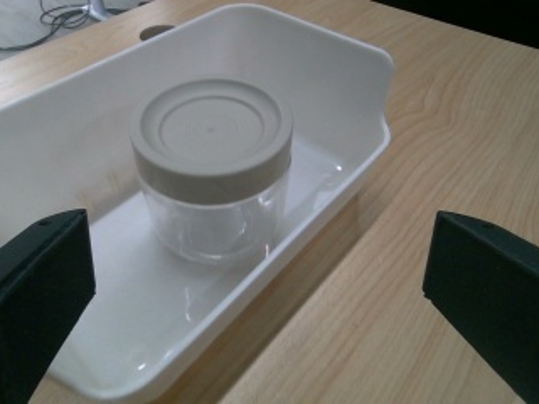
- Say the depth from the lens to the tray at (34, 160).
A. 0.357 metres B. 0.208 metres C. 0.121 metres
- B
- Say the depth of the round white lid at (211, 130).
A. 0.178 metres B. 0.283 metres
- A
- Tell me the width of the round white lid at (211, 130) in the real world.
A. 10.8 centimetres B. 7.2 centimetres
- B
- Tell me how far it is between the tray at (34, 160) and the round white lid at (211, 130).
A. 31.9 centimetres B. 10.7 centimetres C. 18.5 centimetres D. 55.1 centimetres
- B
